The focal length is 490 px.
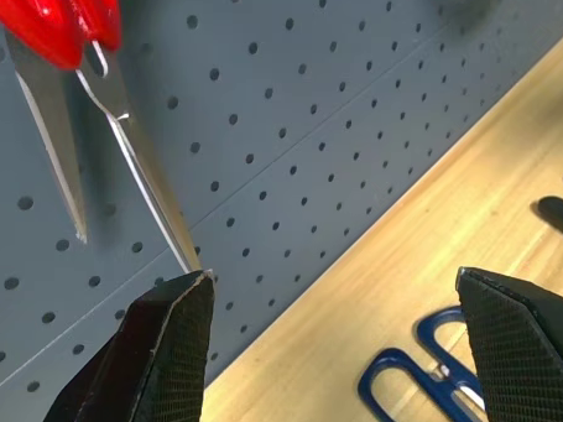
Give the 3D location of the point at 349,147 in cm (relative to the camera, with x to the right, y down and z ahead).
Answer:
(4.2, -3.9, 30.8)

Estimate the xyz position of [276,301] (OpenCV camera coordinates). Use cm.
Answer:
(-0.4, 5.9, 31.4)

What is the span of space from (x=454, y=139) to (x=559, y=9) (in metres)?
0.164

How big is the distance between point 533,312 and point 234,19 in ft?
0.612

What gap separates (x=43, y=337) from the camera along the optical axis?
0.701ft

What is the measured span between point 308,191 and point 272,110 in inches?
2.41

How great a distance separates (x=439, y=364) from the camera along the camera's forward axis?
0.258 m

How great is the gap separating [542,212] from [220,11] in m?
0.236

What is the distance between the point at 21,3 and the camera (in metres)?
0.105

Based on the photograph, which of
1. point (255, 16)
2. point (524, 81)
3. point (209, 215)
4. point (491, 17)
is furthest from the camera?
point (524, 81)

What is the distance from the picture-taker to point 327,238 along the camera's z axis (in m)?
0.325

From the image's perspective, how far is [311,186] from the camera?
0.297 meters

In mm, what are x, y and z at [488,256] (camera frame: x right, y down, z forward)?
(131, 29, 305)

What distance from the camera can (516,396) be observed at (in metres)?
0.078

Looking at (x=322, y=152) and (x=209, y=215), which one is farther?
(x=322, y=152)

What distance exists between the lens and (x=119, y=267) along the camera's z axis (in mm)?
227

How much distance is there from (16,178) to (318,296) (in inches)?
7.72

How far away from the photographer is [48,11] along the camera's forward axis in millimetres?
114

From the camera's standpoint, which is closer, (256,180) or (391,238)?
(256,180)

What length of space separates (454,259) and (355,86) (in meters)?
0.126

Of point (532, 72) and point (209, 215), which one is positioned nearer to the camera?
point (209, 215)

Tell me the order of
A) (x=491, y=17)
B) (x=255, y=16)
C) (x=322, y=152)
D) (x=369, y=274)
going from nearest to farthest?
(x=255, y=16) → (x=322, y=152) → (x=369, y=274) → (x=491, y=17)

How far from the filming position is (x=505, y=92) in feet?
1.367
